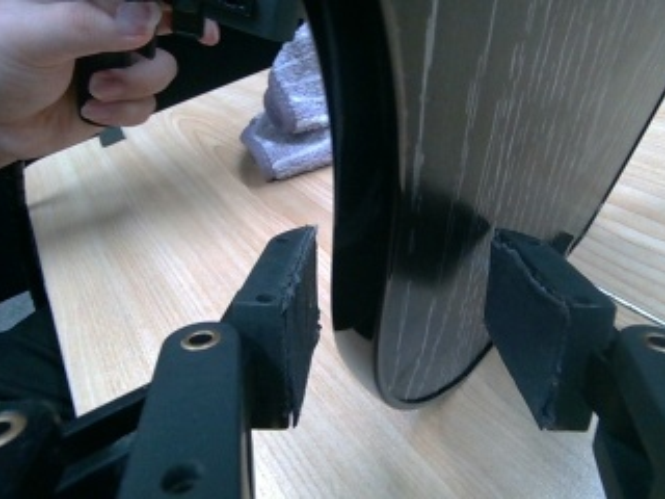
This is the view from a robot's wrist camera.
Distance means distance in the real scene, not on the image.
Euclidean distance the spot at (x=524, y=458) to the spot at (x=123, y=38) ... 234 millimeters
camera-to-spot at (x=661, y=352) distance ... 60 millimeters
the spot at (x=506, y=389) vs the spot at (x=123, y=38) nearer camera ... the spot at (x=506, y=389)
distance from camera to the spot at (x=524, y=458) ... 136 millimeters
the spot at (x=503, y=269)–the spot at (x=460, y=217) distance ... 15 millimeters
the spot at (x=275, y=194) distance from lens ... 291 millimeters
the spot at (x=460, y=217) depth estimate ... 85 millimeters
